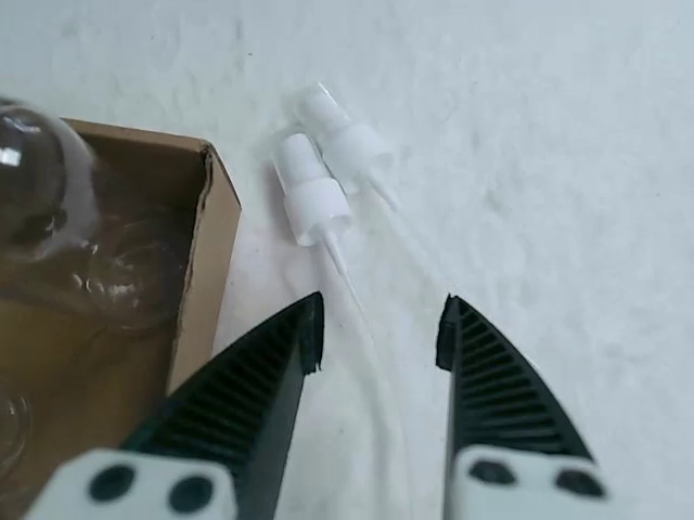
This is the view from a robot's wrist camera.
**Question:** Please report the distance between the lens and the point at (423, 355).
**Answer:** 18.7 centimeters

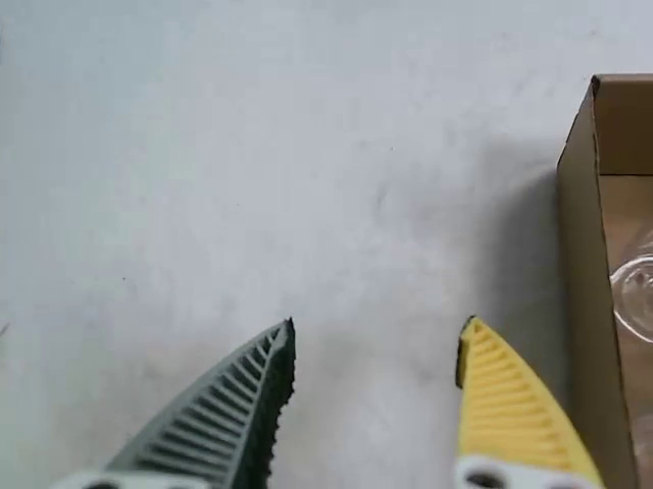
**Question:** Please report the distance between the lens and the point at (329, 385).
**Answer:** 18.1 centimeters

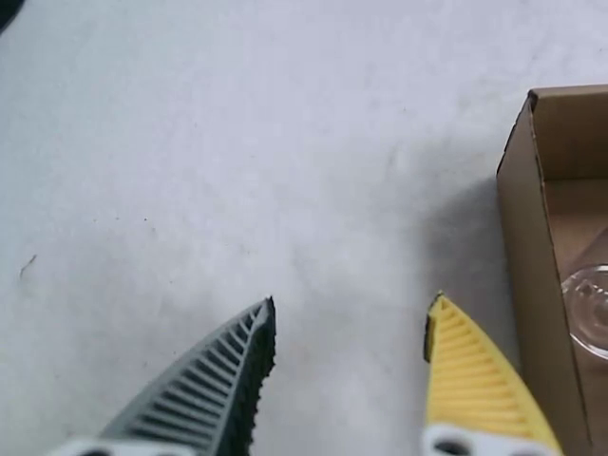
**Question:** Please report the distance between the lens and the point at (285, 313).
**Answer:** 18.5 centimeters

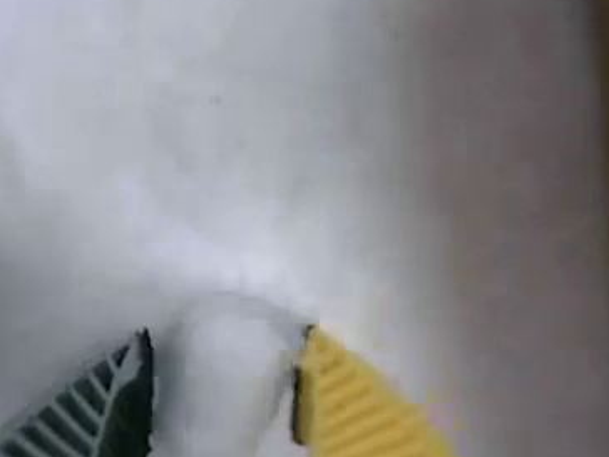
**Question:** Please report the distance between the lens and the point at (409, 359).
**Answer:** 13.5 centimeters

